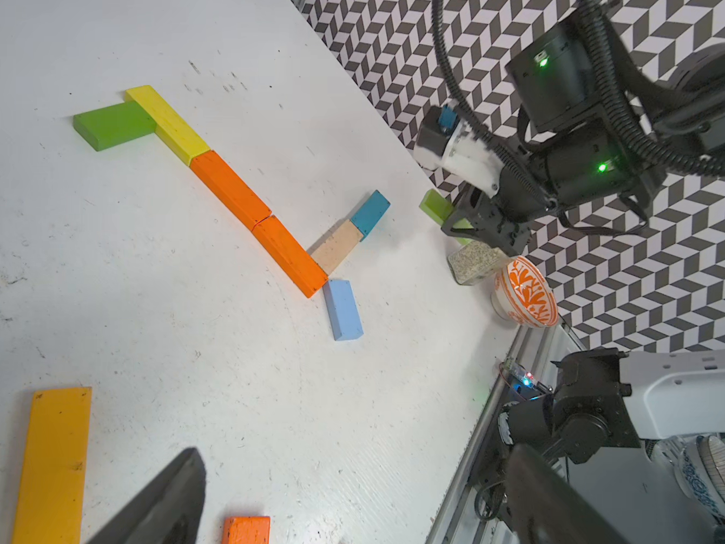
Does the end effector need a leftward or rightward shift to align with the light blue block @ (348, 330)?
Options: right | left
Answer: right
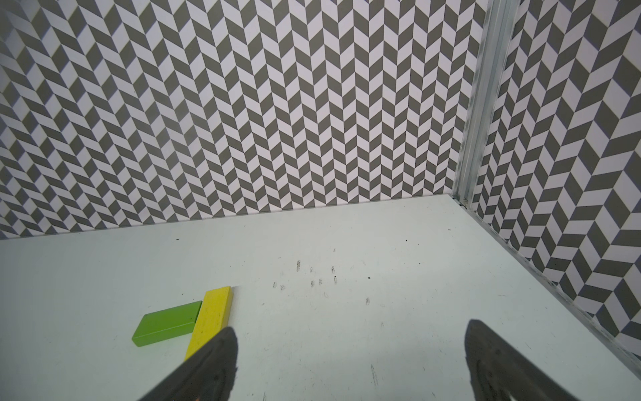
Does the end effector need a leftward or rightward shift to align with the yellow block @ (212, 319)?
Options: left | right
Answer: left
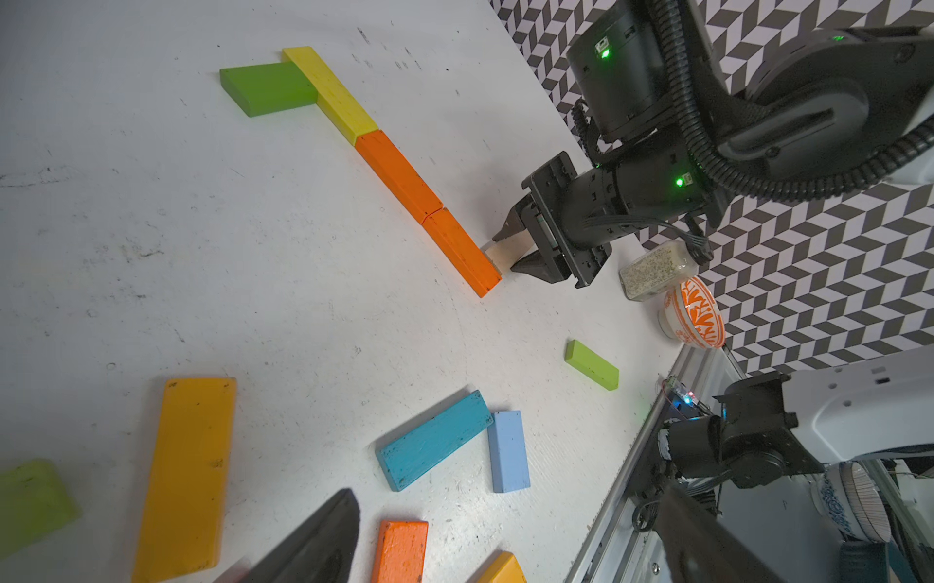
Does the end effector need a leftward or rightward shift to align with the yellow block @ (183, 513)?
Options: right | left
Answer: left
